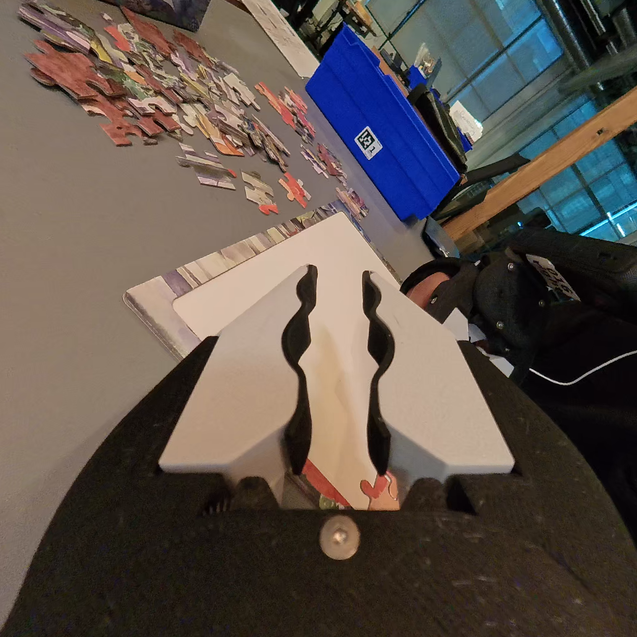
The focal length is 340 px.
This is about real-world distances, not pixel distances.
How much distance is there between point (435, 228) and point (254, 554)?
0.723 m

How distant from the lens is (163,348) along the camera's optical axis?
0.516 ft

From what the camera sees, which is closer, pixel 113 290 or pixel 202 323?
pixel 113 290

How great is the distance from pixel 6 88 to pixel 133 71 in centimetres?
9.3

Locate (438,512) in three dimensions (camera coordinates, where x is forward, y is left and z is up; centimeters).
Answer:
(5.5, -2.0, -3.1)

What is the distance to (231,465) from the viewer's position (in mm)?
66

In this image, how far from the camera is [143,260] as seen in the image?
172 millimetres

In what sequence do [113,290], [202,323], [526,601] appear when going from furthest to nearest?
1. [202,323]
2. [113,290]
3. [526,601]

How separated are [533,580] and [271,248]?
23.4 centimetres

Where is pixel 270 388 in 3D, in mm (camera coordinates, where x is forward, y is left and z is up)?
(81, 11, -16)

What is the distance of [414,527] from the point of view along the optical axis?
0.169ft

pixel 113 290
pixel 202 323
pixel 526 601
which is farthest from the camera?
pixel 202 323

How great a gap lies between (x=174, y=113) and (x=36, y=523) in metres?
0.245

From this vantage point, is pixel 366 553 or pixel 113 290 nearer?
pixel 366 553

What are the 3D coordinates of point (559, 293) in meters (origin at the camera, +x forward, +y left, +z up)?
(0.231, -0.175, 0.019)

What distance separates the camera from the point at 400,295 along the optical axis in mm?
113

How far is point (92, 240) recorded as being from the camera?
0.159 m

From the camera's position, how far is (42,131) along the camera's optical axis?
0.169 m

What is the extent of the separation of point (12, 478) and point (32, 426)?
15 millimetres

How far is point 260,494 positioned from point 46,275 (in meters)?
0.132

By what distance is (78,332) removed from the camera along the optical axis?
13.7 centimetres

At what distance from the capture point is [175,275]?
0.181m
